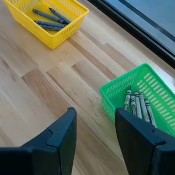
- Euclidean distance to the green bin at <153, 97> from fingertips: 229 mm
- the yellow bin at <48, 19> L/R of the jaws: left
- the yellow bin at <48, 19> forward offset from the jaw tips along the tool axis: 317 mm
